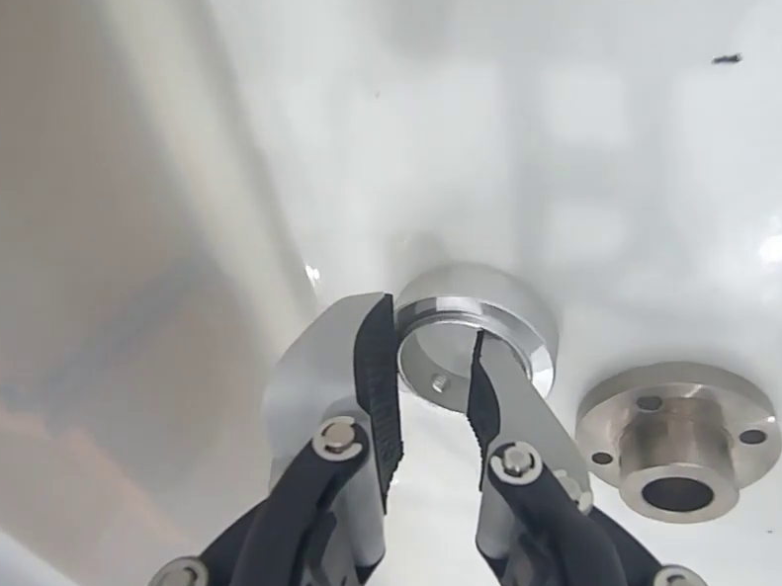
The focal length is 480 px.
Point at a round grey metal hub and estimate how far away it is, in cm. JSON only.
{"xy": [678, 436], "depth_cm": 12.4}
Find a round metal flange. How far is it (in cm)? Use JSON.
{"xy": [446, 305], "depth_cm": 12.3}
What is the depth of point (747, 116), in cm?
8.5
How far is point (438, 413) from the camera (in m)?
0.17
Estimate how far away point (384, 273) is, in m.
0.13
